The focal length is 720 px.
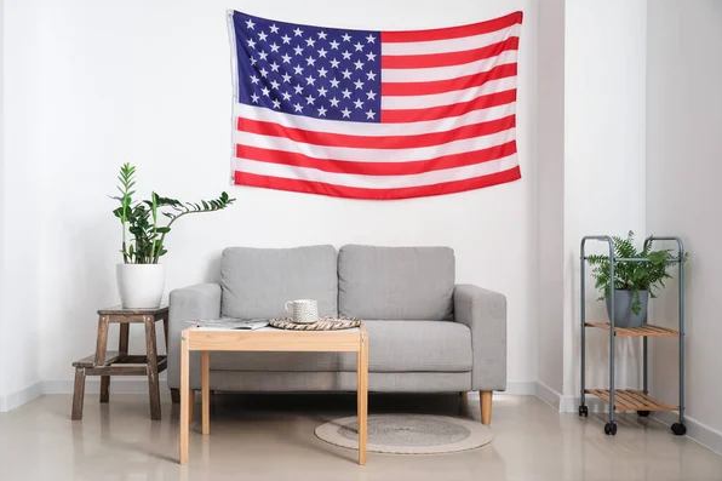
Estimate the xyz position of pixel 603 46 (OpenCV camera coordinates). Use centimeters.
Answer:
(129, -103, 381)

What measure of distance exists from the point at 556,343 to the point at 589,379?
10.2 inches

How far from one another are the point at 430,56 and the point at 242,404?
228cm

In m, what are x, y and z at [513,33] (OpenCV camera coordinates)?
(0.91, -1.23, 4.26)

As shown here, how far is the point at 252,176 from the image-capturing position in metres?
4.20

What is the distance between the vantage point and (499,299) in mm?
3420

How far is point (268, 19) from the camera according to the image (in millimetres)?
4237

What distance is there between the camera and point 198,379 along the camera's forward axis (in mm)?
3350

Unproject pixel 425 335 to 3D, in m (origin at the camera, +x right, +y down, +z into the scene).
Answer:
(0.31, 0.45, 3.38)

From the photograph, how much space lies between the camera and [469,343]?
338 centimetres

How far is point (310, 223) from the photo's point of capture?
4250 mm

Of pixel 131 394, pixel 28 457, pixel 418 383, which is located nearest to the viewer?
pixel 28 457

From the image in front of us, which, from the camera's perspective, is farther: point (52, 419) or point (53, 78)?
point (53, 78)

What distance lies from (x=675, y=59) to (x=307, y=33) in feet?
6.67

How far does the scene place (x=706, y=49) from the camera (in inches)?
124

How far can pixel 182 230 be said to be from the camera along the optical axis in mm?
4199

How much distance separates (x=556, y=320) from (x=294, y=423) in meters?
1.53

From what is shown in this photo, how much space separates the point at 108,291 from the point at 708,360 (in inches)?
125

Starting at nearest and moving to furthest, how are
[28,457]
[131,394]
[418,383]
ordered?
1. [28,457]
2. [418,383]
3. [131,394]

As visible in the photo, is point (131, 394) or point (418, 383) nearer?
point (418, 383)

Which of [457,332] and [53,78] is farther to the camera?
[53,78]

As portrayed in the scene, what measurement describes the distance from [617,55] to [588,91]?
0.81 feet

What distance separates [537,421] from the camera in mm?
3555
